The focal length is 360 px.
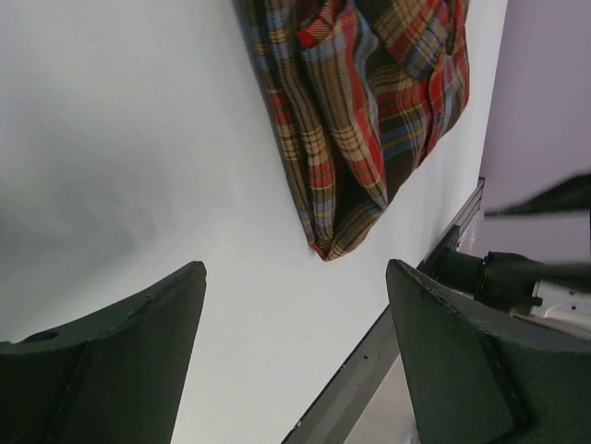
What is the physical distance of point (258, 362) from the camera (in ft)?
0.819

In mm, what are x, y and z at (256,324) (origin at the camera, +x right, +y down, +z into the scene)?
(-26, 68, 237)

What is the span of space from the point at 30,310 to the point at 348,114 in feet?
0.521

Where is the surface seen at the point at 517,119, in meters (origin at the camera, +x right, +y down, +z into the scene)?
(0.438, -0.198, 0.713)

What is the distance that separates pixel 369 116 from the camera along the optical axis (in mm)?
211

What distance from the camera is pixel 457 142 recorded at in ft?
1.809

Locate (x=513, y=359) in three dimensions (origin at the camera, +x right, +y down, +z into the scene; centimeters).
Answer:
(3.8, 2.4, 6.2)

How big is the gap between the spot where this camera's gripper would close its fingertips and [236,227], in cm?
6.2

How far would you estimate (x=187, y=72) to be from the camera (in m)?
0.155

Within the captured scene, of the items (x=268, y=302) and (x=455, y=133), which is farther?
(x=455, y=133)

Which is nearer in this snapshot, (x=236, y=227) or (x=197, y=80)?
(x=197, y=80)

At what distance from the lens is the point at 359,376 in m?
0.423

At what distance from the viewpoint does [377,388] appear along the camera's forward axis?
0.489 metres

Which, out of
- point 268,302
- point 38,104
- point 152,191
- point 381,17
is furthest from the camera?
point 268,302

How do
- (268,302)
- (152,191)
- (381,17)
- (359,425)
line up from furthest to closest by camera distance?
1. (359,425)
2. (268,302)
3. (381,17)
4. (152,191)

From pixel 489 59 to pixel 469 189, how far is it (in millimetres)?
233

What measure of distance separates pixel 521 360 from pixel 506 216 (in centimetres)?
18.5

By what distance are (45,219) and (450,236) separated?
0.609 metres

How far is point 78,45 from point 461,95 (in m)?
0.344

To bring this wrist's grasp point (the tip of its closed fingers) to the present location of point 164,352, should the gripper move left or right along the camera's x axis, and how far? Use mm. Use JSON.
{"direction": "left", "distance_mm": 37}

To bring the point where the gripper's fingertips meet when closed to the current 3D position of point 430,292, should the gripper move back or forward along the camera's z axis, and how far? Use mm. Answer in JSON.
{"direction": "back", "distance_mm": 44}

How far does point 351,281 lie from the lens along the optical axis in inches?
13.65

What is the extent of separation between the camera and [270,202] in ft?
0.720

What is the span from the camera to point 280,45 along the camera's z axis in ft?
0.550

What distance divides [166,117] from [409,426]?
838 mm

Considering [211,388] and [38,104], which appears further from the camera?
[211,388]

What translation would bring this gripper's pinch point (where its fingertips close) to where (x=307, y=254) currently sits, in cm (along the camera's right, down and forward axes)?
(1.0, 0.8, 12.1)
